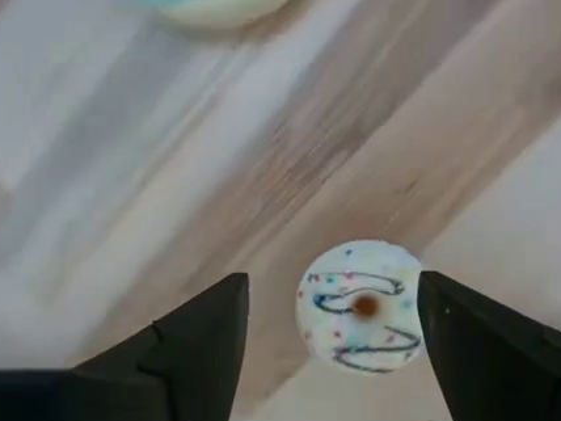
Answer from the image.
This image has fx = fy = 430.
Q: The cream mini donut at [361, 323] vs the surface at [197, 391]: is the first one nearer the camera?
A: nope
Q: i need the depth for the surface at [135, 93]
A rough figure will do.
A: 15 centimetres
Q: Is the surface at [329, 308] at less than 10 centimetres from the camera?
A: nope
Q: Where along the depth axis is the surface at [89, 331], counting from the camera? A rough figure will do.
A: 17 centimetres
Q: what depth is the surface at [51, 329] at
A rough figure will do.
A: 17 centimetres
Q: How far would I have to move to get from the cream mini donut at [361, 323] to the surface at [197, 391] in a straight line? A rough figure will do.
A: 8 centimetres
